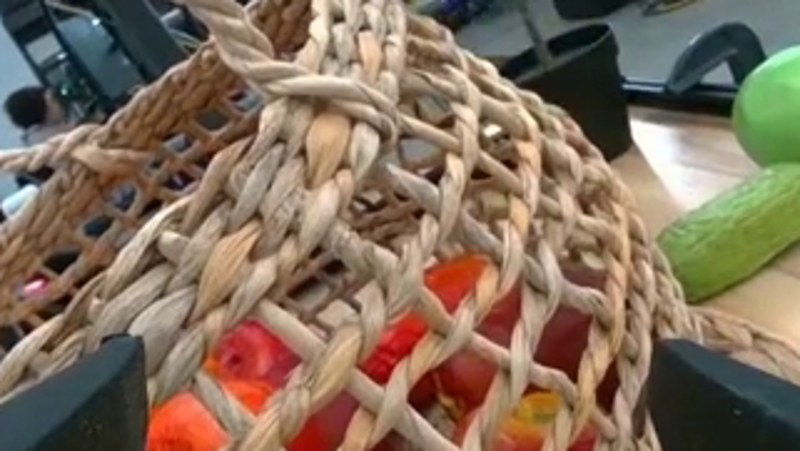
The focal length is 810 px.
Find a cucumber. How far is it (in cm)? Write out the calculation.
Position in the image: (731, 235)
Edge pixels: (728, 189), (769, 260)
Span in the image = √((769 − 728)² + (260 − 189)²) = 82 px
Actual span ≈ 4.5 cm
Depth = focal length × actual span ÷ span in the image = 810 × 4.5 ÷ 82 = 44.5 cm
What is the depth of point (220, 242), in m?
0.172
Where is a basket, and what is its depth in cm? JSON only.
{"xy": [332, 158], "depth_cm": 18.9}
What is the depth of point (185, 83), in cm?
39.1
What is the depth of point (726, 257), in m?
0.436
